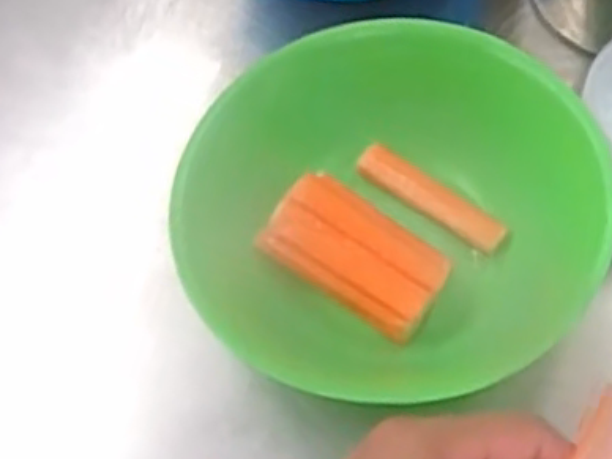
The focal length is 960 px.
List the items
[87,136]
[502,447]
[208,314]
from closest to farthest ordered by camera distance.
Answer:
[502,447] → [208,314] → [87,136]

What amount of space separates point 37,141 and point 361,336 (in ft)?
0.835

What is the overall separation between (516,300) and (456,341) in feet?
0.121

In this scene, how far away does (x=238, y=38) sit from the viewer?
2.086 ft

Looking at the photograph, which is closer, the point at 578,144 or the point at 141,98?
the point at 578,144

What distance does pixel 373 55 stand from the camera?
1.705 feet

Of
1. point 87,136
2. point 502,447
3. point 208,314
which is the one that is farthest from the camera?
point 87,136

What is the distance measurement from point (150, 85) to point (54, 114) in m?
0.062

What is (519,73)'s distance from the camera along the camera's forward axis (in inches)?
19.23

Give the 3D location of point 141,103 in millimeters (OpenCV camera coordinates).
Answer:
(-105, -81, 625)

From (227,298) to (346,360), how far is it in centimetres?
6.6

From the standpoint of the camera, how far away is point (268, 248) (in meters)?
0.506

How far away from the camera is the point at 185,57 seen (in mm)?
633

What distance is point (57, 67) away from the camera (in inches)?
24.76

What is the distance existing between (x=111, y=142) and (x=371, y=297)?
0.727 ft

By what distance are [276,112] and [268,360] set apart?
0.464 ft

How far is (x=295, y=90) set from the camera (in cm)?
52.4

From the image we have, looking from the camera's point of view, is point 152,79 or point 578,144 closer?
point 578,144

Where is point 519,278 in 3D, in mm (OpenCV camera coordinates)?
(112, 26, 496)

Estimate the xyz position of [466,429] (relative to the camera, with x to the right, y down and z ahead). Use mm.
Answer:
(46, 57, 271)

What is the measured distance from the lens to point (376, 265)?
49.2cm

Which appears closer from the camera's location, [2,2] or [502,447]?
[502,447]

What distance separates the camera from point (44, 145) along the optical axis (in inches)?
24.09
